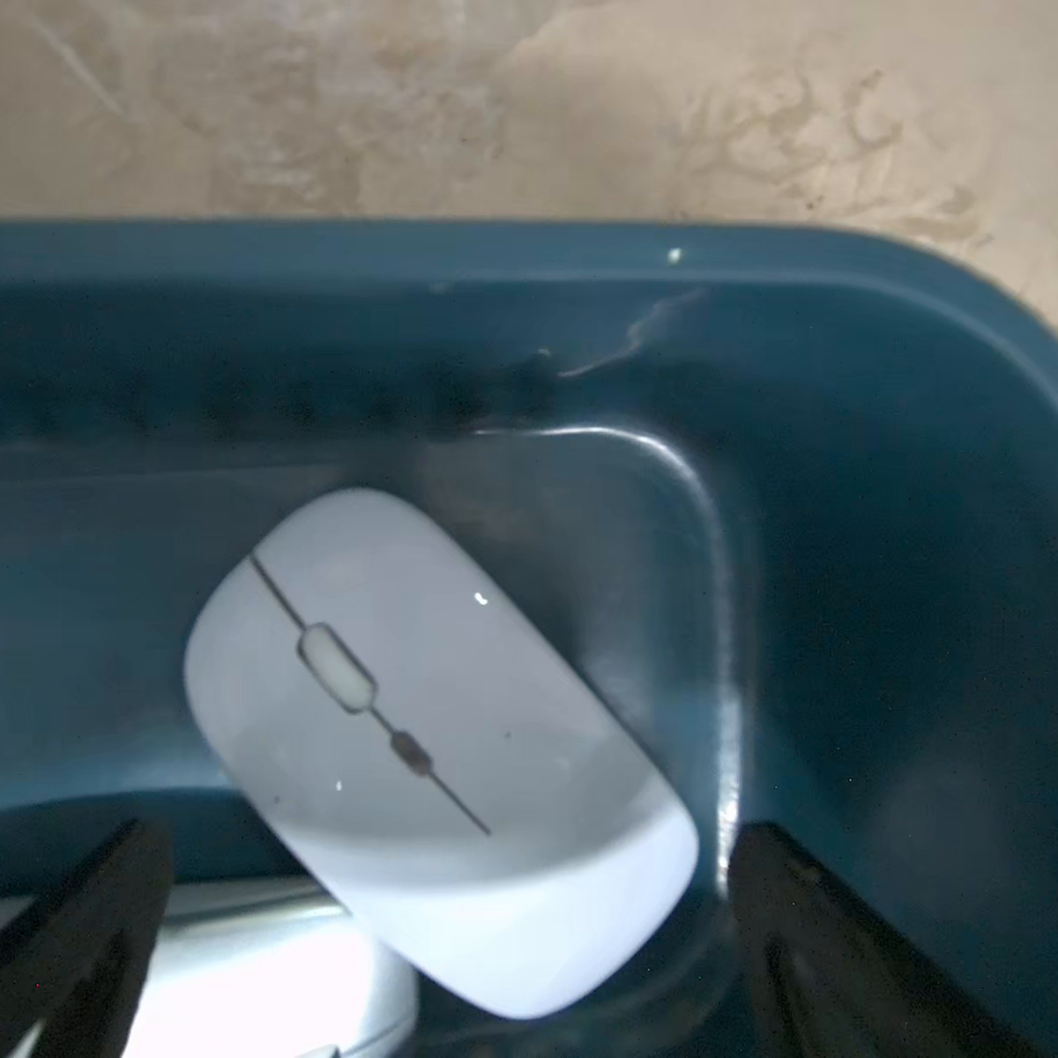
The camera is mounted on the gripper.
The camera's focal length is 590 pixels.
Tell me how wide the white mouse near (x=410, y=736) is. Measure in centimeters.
about 5.5 centimeters
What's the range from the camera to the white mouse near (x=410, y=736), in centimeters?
about 10.3 centimeters
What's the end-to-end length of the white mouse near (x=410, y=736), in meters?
about 0.096 meters
